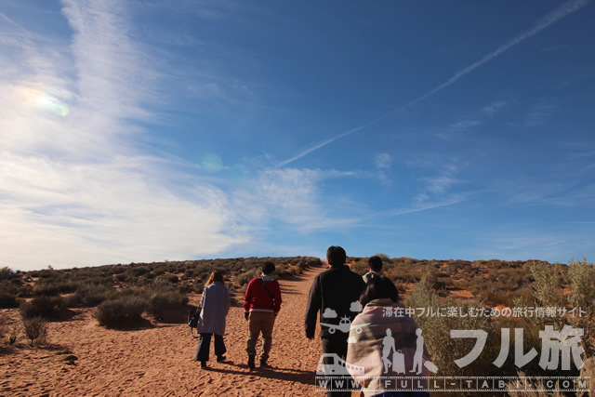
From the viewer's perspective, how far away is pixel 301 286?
25.2 m

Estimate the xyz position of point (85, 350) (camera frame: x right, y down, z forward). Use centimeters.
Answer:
(-597, 428, 908)

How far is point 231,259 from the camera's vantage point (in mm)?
48031

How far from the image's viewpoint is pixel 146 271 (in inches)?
1192

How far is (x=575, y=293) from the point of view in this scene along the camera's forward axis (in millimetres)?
4984

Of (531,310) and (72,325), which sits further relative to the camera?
(72,325)

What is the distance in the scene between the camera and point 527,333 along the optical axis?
558 centimetres

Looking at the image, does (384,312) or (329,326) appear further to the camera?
(329,326)

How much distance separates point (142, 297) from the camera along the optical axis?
14.8m

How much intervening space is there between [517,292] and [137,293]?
17613 mm

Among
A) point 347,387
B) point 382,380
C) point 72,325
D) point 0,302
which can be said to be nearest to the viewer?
point 382,380

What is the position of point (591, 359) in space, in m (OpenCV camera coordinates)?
(3.91, 2.14, 4.27)

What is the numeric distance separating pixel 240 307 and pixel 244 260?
29.9 meters

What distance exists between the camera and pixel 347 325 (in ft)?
12.6

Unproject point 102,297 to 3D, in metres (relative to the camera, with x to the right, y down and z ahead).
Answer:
(-9.94, 5.08, 16.41)

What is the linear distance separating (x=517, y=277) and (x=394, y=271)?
8.24m

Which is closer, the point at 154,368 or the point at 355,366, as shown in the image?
the point at 355,366

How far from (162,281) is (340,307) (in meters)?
19.6

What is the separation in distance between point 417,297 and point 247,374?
4.36 metres

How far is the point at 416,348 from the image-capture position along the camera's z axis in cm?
239

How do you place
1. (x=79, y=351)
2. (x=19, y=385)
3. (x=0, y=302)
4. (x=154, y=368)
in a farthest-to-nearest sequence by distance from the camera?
1. (x=0, y=302)
2. (x=79, y=351)
3. (x=154, y=368)
4. (x=19, y=385)

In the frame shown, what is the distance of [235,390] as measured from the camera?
574 cm

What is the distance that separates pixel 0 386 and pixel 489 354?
8913mm
